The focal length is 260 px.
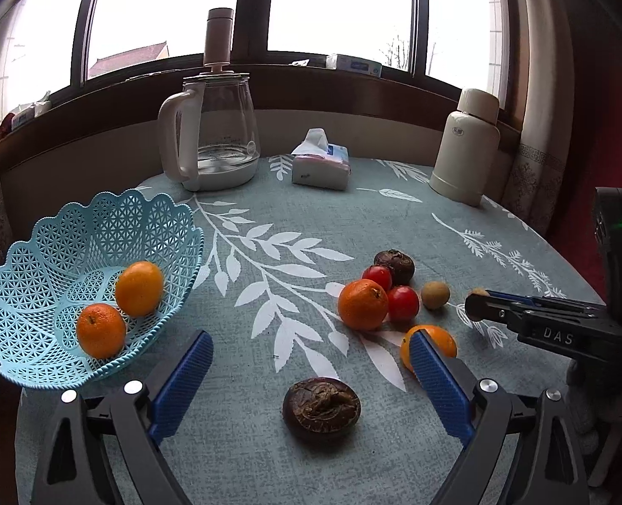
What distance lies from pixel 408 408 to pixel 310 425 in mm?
71

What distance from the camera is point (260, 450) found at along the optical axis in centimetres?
11.0

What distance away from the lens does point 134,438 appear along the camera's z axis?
0.041 m

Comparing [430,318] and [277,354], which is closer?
[277,354]

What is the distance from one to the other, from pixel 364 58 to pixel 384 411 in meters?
0.717

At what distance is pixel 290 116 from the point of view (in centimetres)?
57.0

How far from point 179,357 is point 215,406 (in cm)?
7.6

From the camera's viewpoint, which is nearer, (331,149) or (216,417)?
(216,417)

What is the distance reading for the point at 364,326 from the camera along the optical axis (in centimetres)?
18.4

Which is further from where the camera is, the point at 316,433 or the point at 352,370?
the point at 352,370

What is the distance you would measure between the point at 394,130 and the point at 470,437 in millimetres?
745

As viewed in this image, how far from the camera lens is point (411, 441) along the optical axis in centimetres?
11.9

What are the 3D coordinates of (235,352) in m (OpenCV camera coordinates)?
(-0.053, 0.069, 0.167)

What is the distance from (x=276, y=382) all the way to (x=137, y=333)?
0.112 meters

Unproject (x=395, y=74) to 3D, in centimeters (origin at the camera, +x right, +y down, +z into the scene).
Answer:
(27.5, -58.6, 67.4)

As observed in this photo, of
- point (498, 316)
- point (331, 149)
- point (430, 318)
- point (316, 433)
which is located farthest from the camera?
point (331, 149)

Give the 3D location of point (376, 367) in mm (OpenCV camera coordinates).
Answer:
(46, 81, 167)

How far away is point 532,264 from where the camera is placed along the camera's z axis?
1.000ft

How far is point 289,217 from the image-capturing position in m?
0.317

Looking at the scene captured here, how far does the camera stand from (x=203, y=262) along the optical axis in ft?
0.775

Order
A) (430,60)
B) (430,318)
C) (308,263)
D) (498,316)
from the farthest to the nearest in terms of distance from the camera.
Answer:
(430,60) > (308,263) > (430,318) > (498,316)

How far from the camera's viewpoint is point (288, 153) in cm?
60.9

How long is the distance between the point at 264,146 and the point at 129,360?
0.581m
